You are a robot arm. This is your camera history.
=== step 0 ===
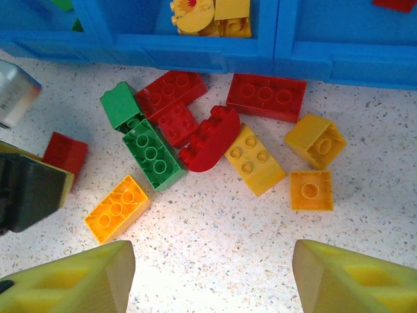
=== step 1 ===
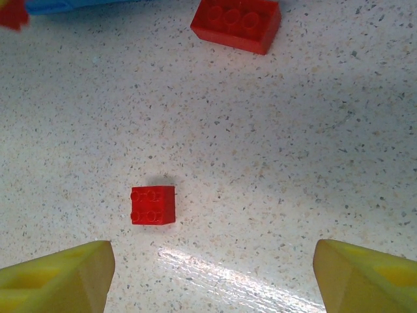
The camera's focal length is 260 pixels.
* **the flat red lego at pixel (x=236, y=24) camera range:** 19.2 centimetres
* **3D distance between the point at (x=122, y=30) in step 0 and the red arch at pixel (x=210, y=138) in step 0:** 12.8 centimetres
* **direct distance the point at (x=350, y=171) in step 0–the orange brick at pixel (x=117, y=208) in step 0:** 21.2 centimetres
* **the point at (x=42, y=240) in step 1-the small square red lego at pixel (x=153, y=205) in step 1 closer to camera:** The small square red lego at pixel (x=153, y=205) in step 1
